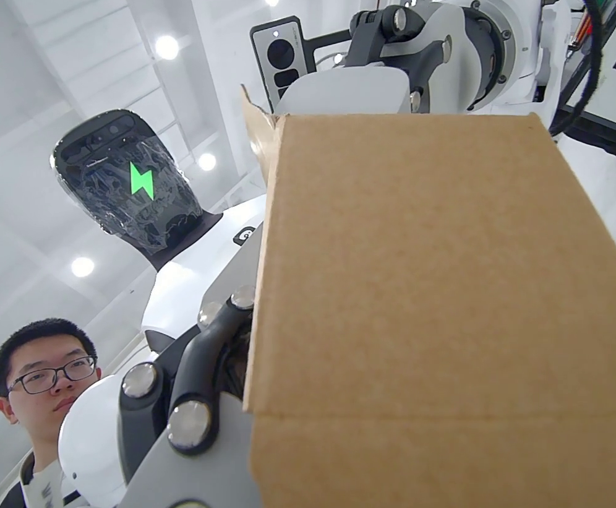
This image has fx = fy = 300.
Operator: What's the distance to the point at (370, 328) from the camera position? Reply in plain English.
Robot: The camera sees the point at (370, 328) at a depth of 6.3 cm.
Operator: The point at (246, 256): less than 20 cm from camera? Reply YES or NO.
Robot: YES
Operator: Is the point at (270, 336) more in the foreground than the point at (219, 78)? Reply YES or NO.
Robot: YES
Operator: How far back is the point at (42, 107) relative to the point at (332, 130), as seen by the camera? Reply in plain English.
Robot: With the point at (332, 130) set to zero depth, the point at (42, 107) sits at 286.1 cm.
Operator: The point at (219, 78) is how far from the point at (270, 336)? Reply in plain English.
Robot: Measured in 3D, the distance from the point at (270, 336) to the point at (219, 78) is 472.1 cm.
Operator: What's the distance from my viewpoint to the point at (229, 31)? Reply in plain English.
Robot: Seen from the camera, the point at (229, 31) lies at a depth of 369.5 cm.
